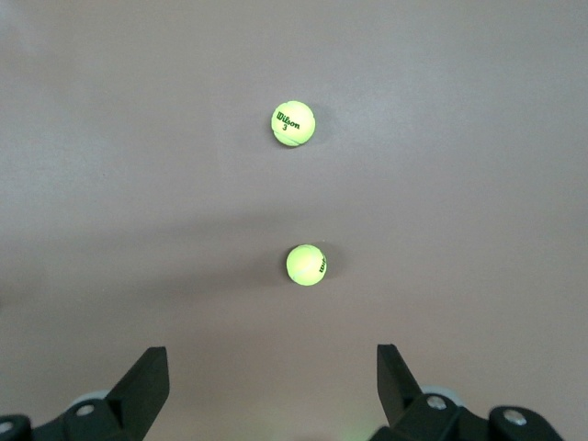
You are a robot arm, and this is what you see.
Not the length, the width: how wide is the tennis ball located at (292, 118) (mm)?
63 mm.
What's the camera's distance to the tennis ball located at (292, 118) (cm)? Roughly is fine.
53 cm.
